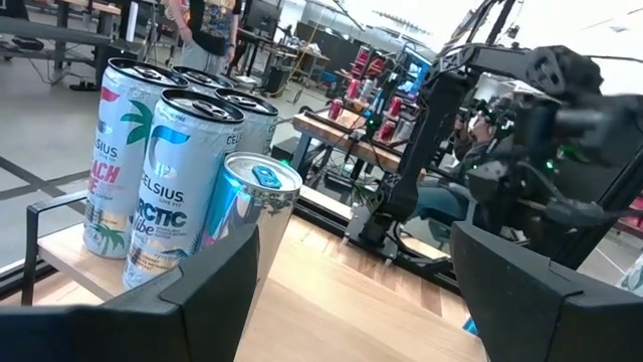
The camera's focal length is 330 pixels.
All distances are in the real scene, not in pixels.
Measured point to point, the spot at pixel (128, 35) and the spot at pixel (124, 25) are 0.3 feet apart.
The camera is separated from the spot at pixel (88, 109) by 9.6 feet.
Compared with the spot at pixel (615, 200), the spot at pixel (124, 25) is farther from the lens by 9.3 feet.
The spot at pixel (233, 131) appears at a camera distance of 0.7 feet.
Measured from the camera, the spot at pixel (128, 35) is 11.4 feet away.
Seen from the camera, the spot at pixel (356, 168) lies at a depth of 9.5 feet.
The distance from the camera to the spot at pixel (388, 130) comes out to 6.5 feet.
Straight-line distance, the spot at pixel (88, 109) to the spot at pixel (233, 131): 11.4 feet.
